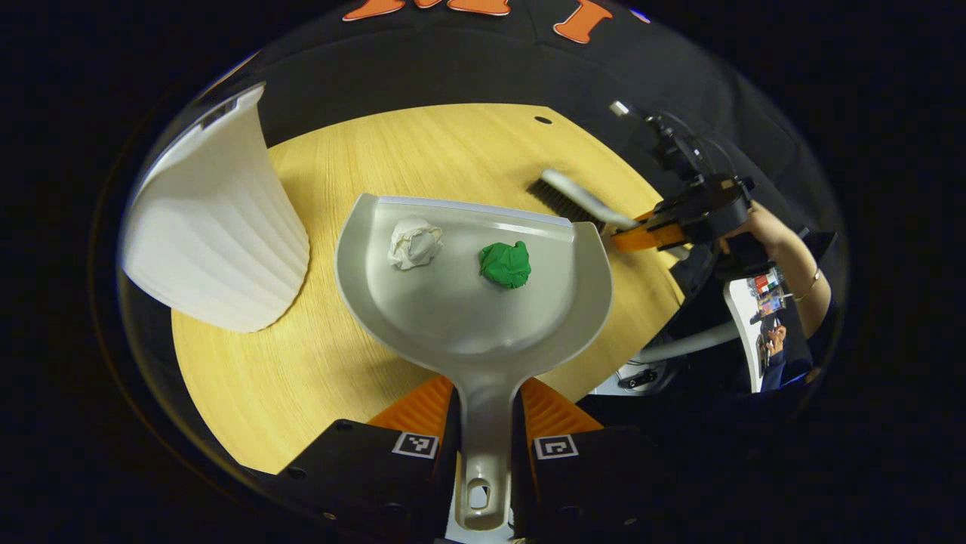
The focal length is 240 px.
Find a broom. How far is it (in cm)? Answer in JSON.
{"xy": [577, 198], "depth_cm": 28.0}
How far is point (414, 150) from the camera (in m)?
0.344
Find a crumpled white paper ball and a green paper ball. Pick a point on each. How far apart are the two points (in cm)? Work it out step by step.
Crumpled white paper ball: pixel (413, 242), depth ≈ 16.5 cm
Green paper ball: pixel (506, 264), depth ≈ 17.1 cm
Difference across the image ≈ 6.8 cm
Depth difference = 17.1 − 16.5 = 0.6 cm
Total distance = √(difference across the image² + depth difference²) = √(6.8² + 0.6²) = 6.8 cm
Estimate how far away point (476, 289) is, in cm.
17.6
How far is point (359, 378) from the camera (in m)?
0.180
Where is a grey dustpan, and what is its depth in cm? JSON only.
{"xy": [468, 310], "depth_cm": 16.8}
